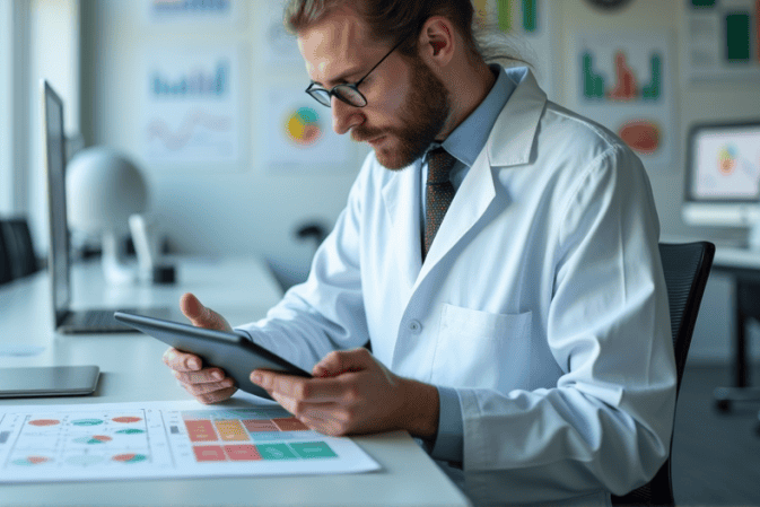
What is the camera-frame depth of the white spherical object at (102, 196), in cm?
267.4
